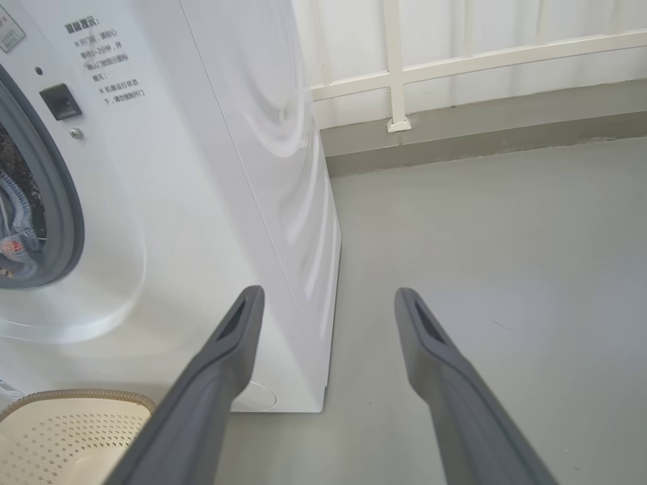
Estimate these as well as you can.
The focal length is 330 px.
I'd like the distance from the camera to the white railing at 393,68. About 888 mm.
I need to know which is nearer the camera, the spot at pixel 383,244 or the spot at pixel 19,69. The spot at pixel 19,69.
In terms of depth, which comes first from the camera: the spot at pixel 492,116 or the spot at pixel 388,234? I'd say the spot at pixel 388,234.
